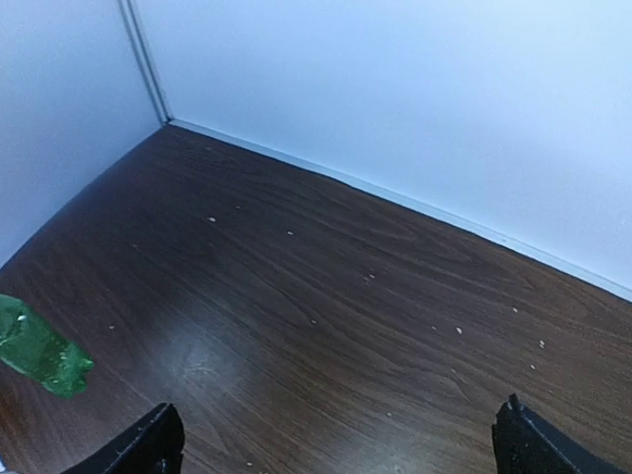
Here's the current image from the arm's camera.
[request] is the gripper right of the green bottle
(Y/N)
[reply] Y.
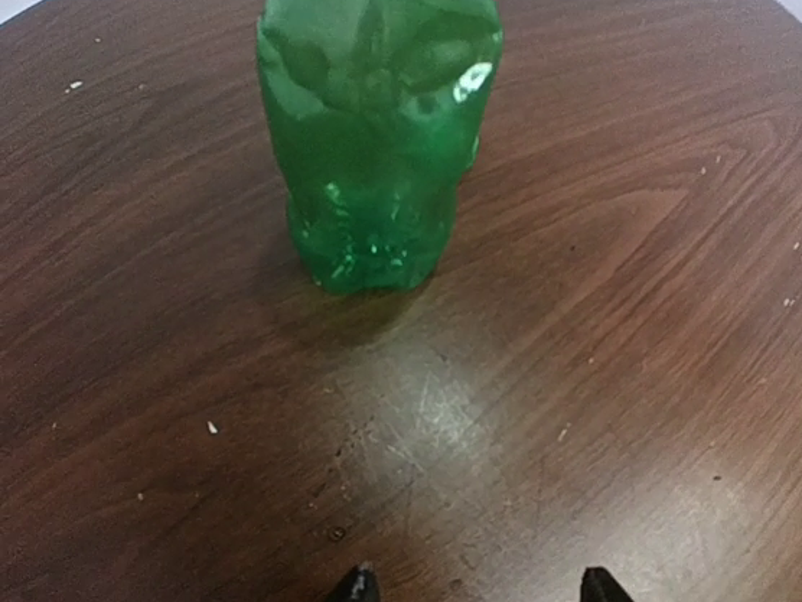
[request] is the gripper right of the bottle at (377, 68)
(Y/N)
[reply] Y.
